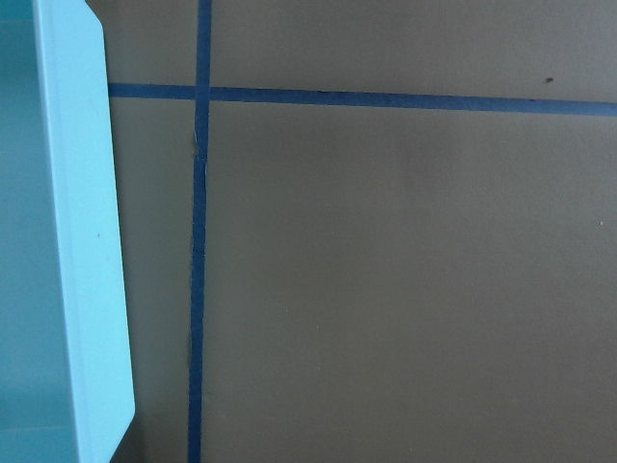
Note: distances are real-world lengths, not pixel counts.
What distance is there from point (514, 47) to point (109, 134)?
1.007 ft

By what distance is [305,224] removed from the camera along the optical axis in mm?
339

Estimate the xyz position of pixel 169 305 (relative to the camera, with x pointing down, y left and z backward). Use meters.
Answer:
(0.057, 0.107, -0.338)

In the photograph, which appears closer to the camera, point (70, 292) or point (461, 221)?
point (70, 292)

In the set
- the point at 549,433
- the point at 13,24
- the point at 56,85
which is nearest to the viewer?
the point at 56,85

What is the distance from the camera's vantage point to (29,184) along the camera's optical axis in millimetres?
328

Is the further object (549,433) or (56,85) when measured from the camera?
(549,433)

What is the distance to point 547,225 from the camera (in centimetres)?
34.5

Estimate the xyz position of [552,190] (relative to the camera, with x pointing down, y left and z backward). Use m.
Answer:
(-0.031, -0.187, -0.344)

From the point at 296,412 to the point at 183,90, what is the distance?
259 millimetres

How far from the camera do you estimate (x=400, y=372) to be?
0.348 meters

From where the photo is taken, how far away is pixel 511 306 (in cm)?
34.8

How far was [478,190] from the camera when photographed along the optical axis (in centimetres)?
34.2

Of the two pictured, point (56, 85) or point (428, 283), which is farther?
point (428, 283)

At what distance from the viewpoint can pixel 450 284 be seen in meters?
0.345

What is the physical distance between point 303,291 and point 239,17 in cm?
20.9

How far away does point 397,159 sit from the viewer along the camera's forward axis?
1.108 feet

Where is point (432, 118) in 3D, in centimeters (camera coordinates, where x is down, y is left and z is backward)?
(-8.5, -9.3, -33.7)

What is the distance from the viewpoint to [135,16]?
32.5 cm

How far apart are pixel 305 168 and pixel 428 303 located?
5.56 inches

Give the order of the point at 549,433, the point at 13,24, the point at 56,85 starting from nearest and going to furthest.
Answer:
the point at 56,85 < the point at 13,24 < the point at 549,433

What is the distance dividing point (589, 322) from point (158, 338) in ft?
1.103

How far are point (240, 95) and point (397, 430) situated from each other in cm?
28.5
